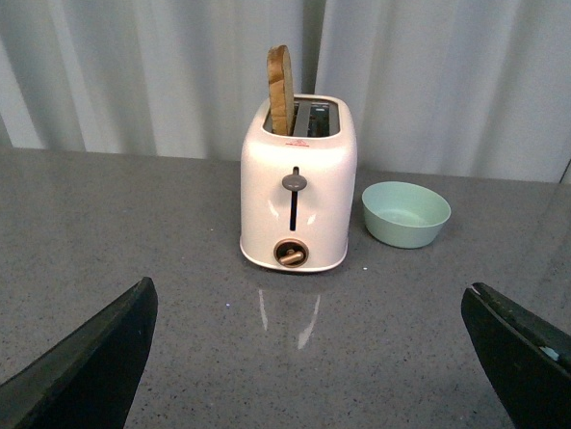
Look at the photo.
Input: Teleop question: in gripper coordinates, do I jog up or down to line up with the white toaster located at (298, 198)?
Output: Down.
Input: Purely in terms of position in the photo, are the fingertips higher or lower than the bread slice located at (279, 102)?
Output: Lower.
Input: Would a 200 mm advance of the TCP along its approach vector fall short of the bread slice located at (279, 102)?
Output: Yes.
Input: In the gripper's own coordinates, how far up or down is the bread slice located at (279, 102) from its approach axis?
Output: 38 mm down.
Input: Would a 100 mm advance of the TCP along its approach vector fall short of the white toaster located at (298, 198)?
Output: Yes.
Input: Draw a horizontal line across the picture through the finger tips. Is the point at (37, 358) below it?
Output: Yes.
